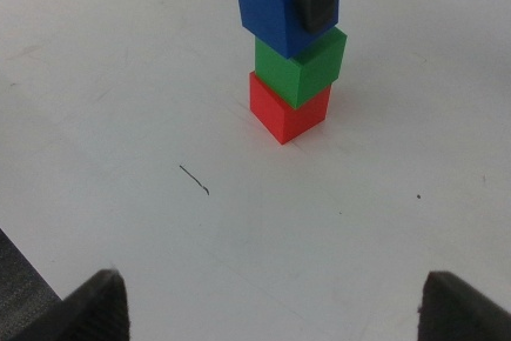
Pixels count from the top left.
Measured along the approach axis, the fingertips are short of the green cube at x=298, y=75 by 29 centimetres.
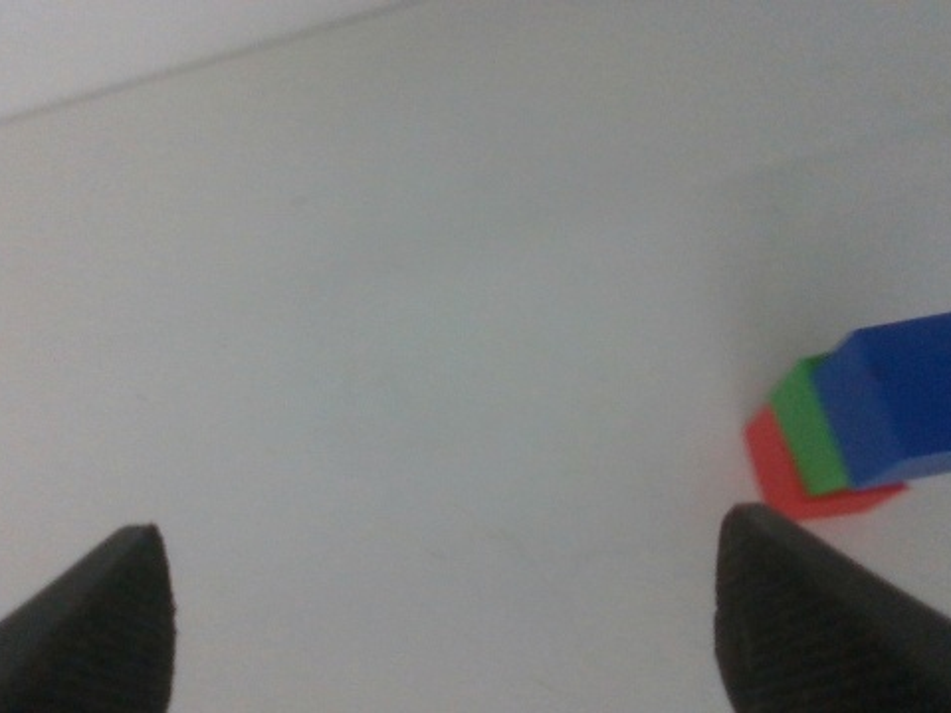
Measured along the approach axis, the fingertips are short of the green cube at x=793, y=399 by 27 centimetres.
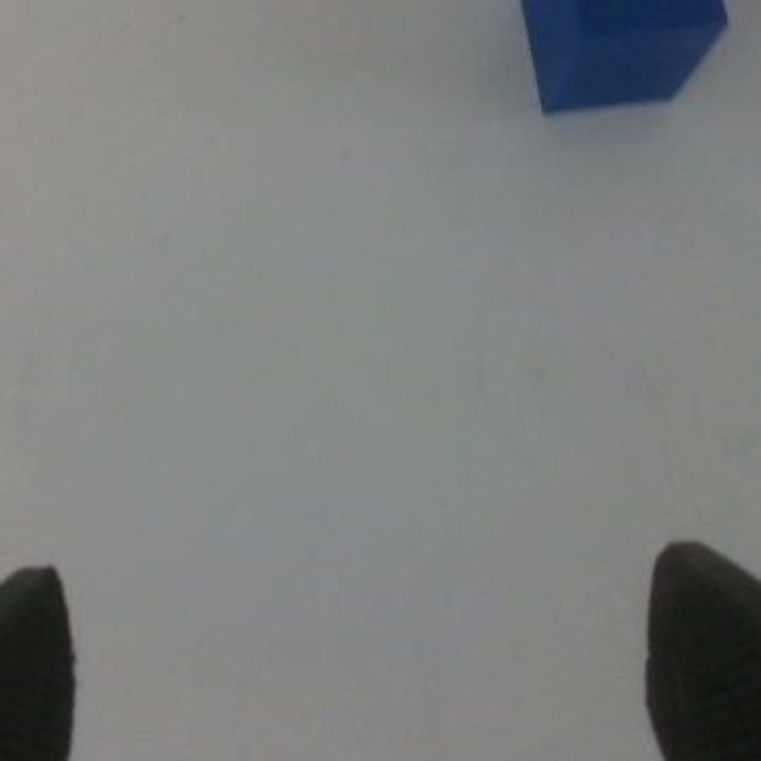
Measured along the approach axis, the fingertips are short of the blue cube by 24 centimetres.
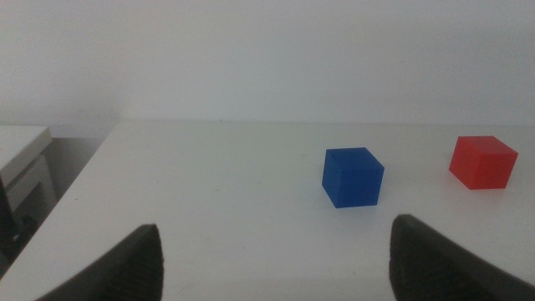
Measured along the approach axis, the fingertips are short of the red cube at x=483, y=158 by 34 centimetres.
